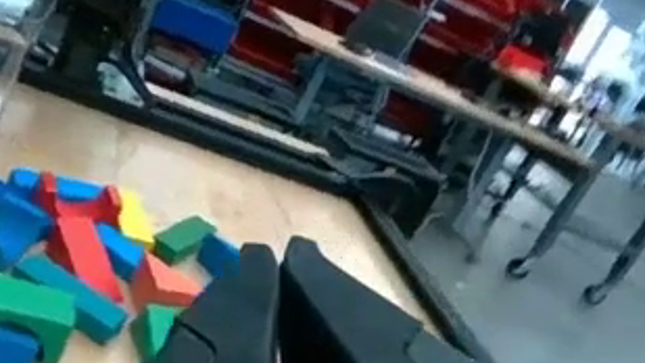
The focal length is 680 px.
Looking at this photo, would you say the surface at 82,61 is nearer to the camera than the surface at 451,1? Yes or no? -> Yes
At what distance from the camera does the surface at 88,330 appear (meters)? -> 0.38 meters
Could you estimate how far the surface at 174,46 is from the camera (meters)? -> 3.27 meters
